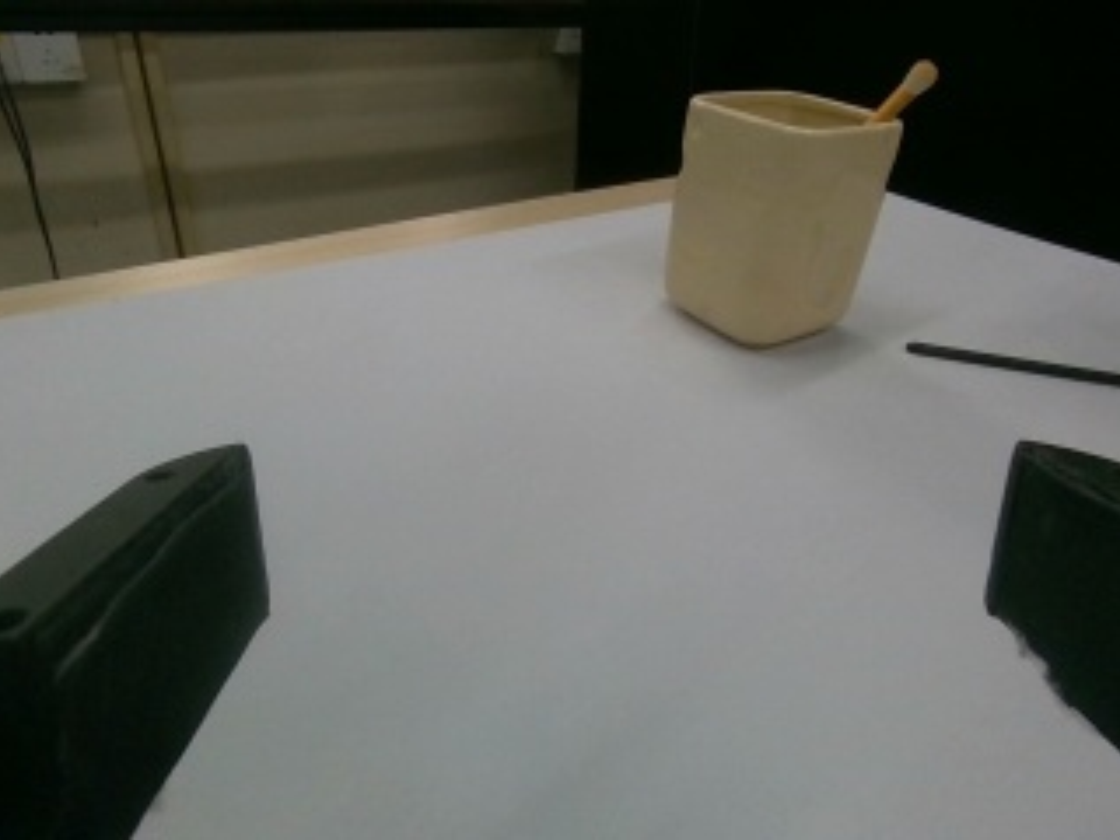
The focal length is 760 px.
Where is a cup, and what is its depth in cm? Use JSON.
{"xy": [782, 176], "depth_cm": 33.9}
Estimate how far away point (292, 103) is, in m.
1.446
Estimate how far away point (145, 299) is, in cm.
39.3
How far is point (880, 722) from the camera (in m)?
0.208
